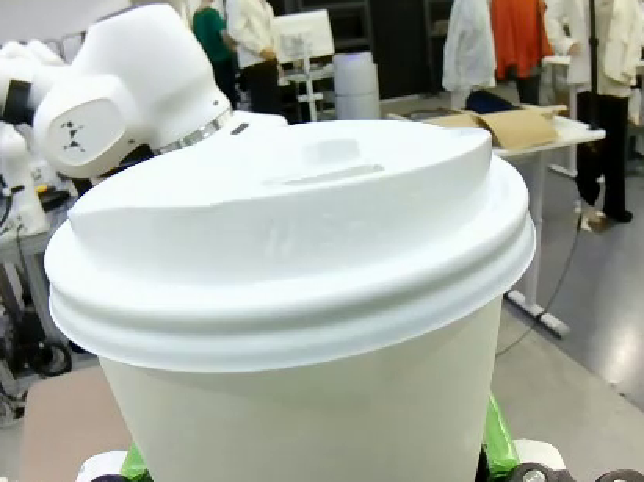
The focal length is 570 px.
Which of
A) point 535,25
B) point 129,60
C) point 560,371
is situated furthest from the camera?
point 535,25

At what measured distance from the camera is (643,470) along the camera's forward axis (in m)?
1.578

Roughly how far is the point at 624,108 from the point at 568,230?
834mm

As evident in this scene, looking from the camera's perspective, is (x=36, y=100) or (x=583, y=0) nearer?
(x=36, y=100)

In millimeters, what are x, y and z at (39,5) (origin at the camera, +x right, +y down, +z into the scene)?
(-3015, -2573, 5291)

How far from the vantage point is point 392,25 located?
22.669 feet

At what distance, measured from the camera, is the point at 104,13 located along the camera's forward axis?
5601 mm

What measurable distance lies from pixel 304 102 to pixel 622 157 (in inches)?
113.15

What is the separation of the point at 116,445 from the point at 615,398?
187.0 centimetres

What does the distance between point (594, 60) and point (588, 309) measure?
4.302 feet

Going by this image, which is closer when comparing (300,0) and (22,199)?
(22,199)

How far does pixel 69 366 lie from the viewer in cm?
197.3

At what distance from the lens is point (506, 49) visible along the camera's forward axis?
457.2 cm

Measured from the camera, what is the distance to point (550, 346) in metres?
2.299

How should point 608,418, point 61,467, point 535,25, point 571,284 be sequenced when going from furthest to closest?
point 535,25 > point 571,284 > point 608,418 > point 61,467

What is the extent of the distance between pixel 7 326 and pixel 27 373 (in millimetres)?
255

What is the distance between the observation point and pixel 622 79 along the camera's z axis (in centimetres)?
274.8

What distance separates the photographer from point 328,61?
18.253 ft

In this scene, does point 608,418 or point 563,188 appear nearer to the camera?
point 608,418

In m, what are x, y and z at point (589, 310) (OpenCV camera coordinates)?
(1.275, 0.324, 2.503)

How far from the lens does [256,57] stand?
4.151 meters

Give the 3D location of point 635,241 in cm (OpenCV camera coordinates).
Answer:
(186.7, -0.4, 305.8)

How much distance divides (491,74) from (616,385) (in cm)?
228.0
